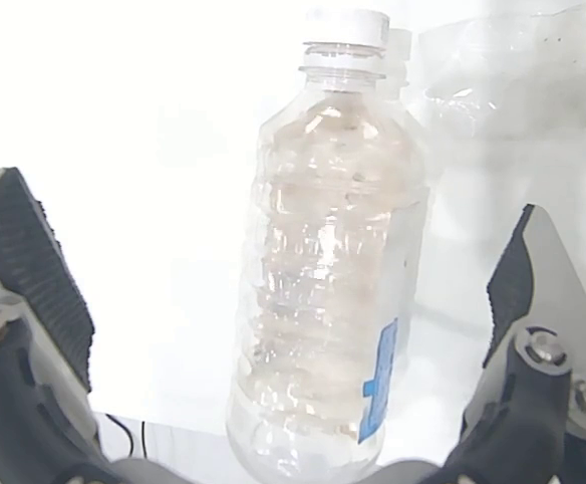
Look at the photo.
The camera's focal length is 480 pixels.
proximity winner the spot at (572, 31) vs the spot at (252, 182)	The spot at (572, 31)
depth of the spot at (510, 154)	19.2 cm
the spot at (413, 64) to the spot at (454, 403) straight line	15.1 cm
